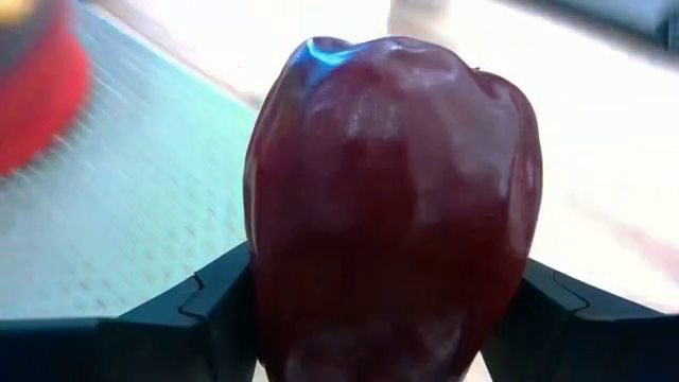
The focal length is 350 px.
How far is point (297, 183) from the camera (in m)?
0.064
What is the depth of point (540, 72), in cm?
40.3
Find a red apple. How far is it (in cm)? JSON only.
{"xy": [395, 159], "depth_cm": 6.0}
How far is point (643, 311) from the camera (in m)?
0.063
